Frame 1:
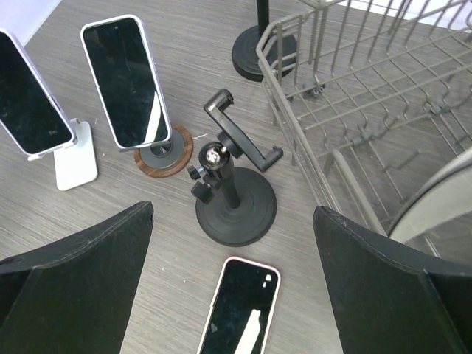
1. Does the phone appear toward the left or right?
left
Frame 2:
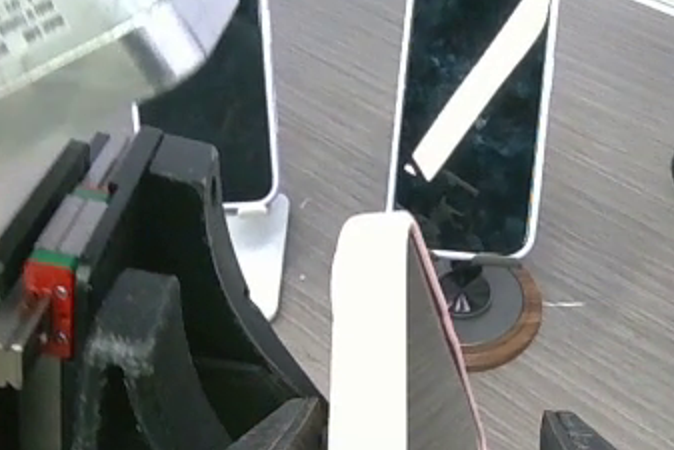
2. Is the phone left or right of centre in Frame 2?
right
